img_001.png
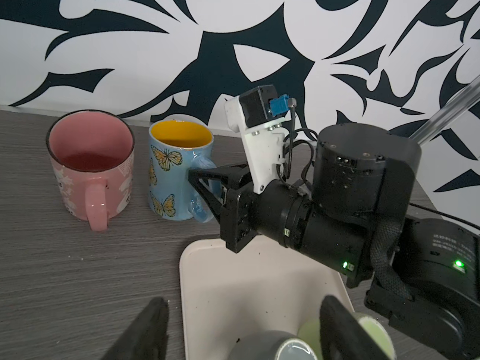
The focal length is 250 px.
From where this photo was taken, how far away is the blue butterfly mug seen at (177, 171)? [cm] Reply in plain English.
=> The blue butterfly mug seen at (177, 171) sits about 29.6 centimetres away.
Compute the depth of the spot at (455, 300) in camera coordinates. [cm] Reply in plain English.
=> 16.1 centimetres from the camera.
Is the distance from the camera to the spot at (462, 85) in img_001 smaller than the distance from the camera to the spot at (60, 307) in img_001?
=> no
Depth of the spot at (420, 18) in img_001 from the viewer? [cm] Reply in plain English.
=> Depth: 48.2 centimetres.
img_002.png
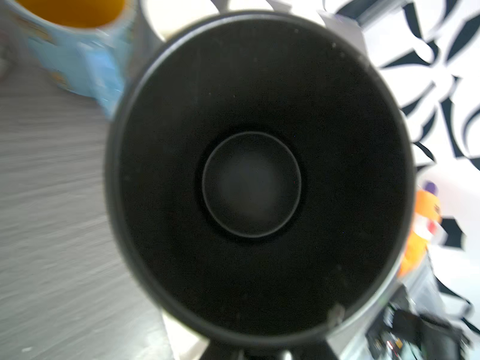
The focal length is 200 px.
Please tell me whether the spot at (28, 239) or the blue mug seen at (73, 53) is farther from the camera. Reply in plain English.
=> The spot at (28, 239) sits farther back.
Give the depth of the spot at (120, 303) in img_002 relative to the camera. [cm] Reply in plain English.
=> About 25.2 centimetres from the camera.
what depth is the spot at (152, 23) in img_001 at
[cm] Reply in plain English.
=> About 36.9 centimetres from the camera.
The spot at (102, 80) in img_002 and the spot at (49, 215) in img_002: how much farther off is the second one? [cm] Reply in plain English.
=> Something like 5.6 centimetres.
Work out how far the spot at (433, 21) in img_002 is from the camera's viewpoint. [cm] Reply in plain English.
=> Its depth is about 48.3 centimetres.
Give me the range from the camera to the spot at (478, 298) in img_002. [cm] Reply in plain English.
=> Approximately 54.2 centimetres.
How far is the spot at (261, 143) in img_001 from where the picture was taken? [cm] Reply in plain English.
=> 23.7 centimetres, roughly.
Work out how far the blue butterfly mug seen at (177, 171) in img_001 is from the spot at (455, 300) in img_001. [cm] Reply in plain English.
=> Somewhere around 26.2 centimetres.
